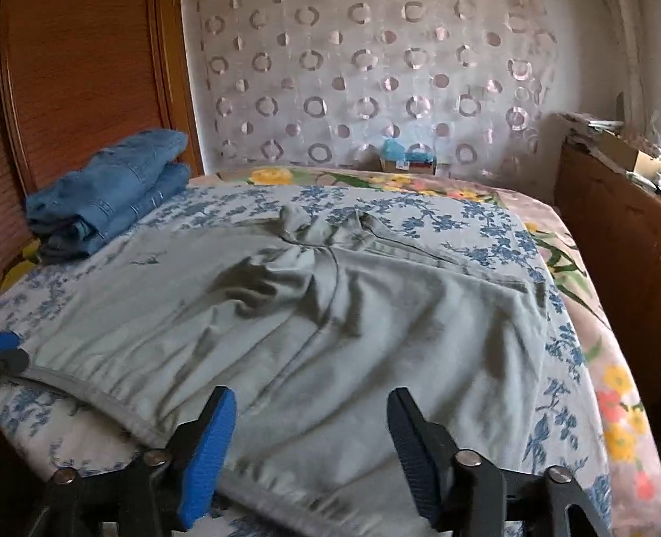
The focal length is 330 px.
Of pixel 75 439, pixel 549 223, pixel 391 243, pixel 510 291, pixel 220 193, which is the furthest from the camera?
pixel 549 223

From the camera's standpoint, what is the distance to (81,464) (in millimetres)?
111

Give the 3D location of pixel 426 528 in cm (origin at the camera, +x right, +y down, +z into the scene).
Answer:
(3.6, 8.9, 9.0)

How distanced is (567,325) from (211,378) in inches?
8.51

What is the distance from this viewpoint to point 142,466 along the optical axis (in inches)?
2.41

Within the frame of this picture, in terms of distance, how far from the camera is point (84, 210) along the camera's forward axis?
315mm

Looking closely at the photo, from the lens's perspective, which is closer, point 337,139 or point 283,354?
point 283,354

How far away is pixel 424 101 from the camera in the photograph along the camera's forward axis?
178.4 centimetres

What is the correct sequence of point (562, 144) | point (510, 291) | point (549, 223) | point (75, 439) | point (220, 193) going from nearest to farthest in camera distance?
1. point (75, 439)
2. point (510, 291)
3. point (220, 193)
4. point (549, 223)
5. point (562, 144)

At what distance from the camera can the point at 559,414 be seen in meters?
0.129

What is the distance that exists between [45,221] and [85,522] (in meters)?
0.413

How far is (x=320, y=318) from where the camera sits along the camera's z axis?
17.7cm

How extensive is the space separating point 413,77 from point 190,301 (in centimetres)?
199.9

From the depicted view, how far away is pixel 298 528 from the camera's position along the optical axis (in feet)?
0.300

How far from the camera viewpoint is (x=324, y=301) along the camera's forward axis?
0.615 feet

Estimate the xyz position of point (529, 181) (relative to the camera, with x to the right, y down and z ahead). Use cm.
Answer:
(122.0, -58.1, 179.7)

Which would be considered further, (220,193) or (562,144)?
(562,144)

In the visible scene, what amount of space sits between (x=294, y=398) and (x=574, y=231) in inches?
76.20

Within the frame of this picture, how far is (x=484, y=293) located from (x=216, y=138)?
2365 mm

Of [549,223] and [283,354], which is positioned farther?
[549,223]

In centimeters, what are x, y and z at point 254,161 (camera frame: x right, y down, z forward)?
(-49.7, -74.1, 220.1)

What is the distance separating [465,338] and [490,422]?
4.9 centimetres

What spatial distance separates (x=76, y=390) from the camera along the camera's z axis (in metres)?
0.145
